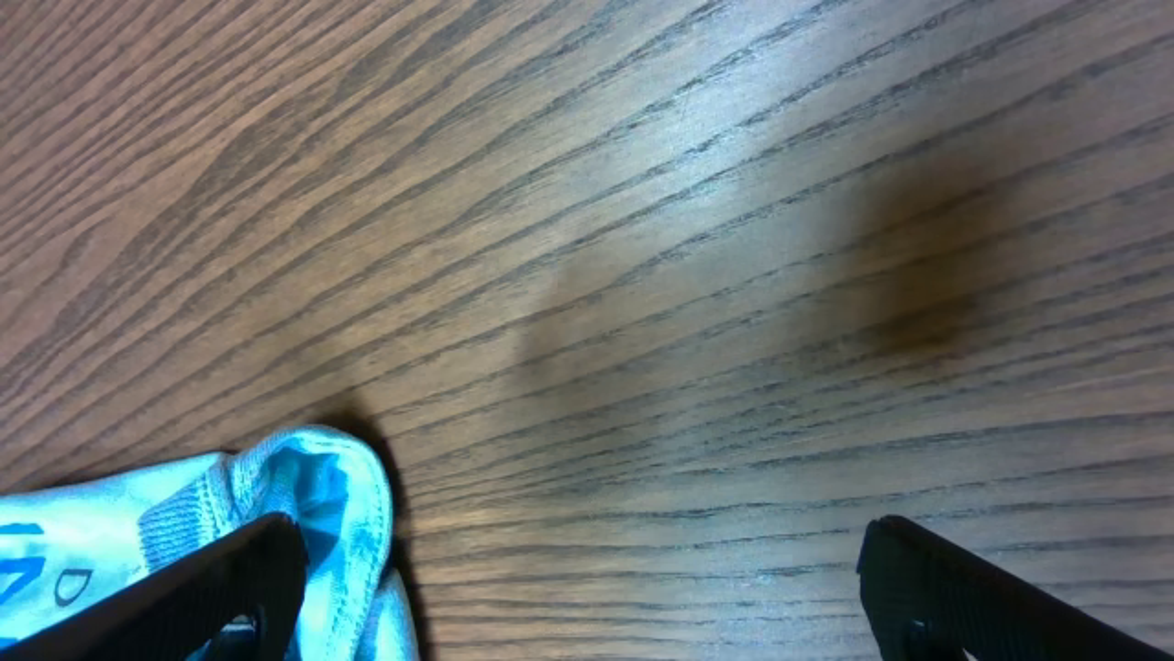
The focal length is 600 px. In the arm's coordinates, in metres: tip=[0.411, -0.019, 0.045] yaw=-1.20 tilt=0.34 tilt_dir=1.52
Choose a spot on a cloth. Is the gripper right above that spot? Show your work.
Cloth: at (96, 533)
Spot straight below the gripper: (650, 414)
Offset right in the picture ≈ -0.204 m
Offset up in the picture ≈ -0.075 m
Picture right, in the arm's axes = (cos(yaw), sin(yaw)) = (cos(-1.20), sin(-1.20)) = (0.362, -0.932)
Picture up, in the arm's axes = (-sin(yaw), cos(yaw)) = (0.932, 0.362)
Move = offset right * picture right + offset up * picture up = -0.204 * (0.362, -0.932) + (-0.075) * (0.932, 0.362) = (-0.144, 0.163) m
Goal = tip + move = (0.411, -0.019) + (-0.144, 0.163) = (0.267, 0.144) m
Distance to move = sqrt((-0.144)^2 + 0.163^2) = 0.217 m
Lined up (within 0.02 m)? 0.217 >= 0.02, so no
